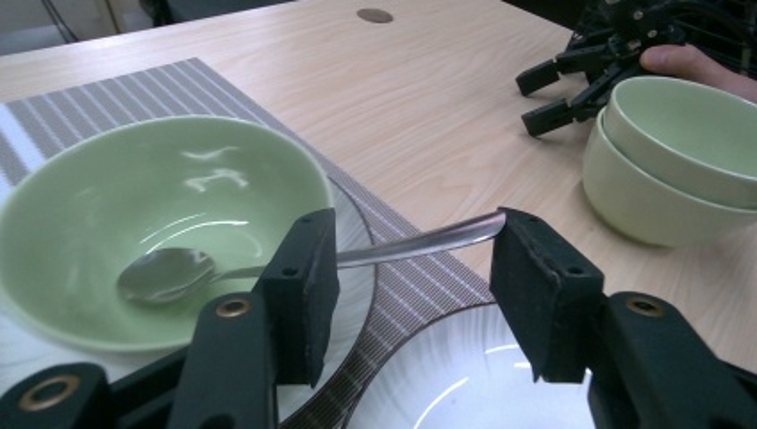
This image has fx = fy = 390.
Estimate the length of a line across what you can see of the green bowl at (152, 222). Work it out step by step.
Physical span: about 11.9 cm
Edges: (31, 326), (258, 125)
Span in the image = sqrt((258 - 31)^2 + (326 - 125)^2) = 303 px
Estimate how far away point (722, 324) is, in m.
0.25
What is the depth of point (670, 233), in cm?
25.1
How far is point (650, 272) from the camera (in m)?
0.27
